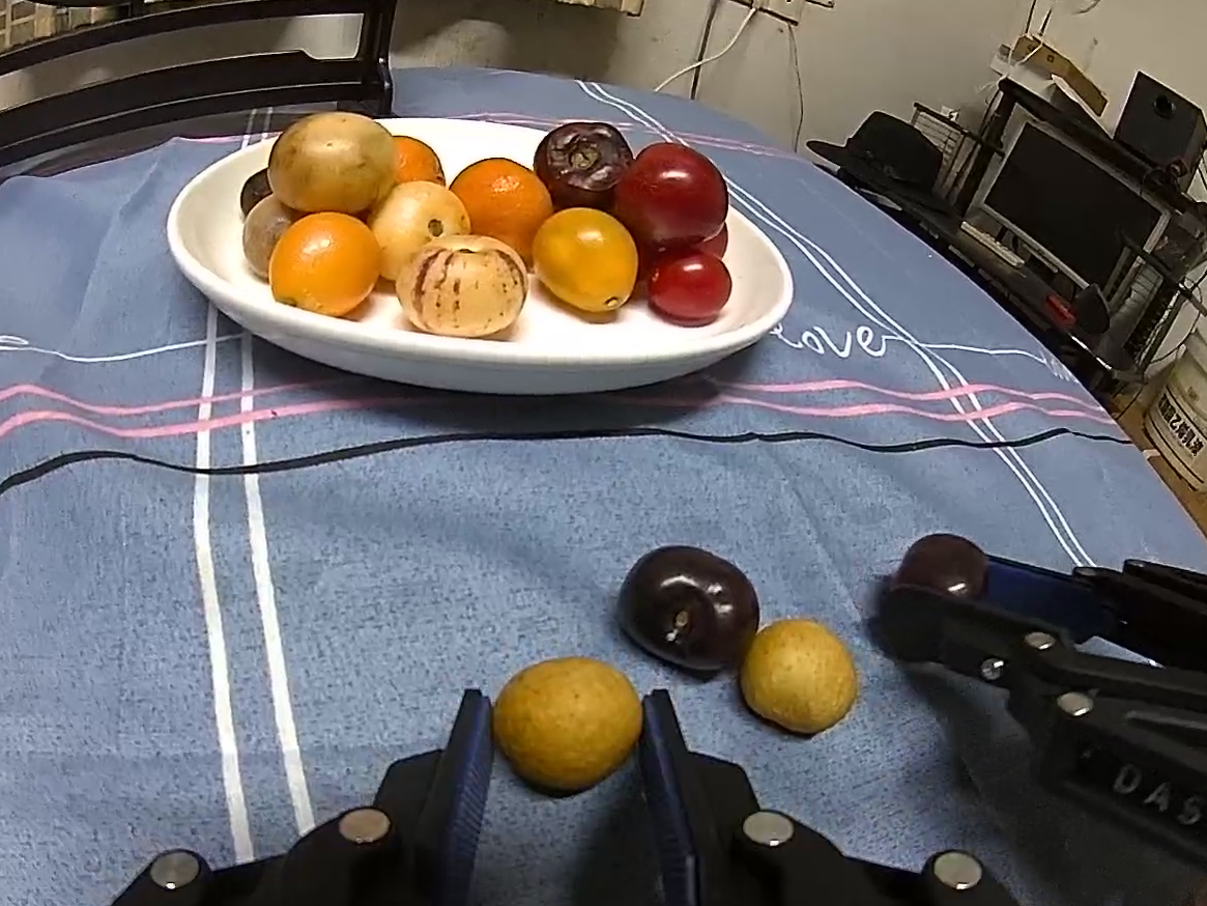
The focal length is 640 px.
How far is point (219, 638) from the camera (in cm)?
12.4
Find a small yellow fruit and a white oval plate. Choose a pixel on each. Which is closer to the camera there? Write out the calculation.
Small yellow fruit: at (565, 720), depth ≈ 11.0 cm
White oval plate: at (728, 344), depth ≈ 17.9 cm
Comparison: 11.0 < 17.9
Closer: small yellow fruit
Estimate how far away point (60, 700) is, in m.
0.104
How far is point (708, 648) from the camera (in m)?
0.134
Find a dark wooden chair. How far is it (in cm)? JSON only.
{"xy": [150, 84], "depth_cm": 27.2}
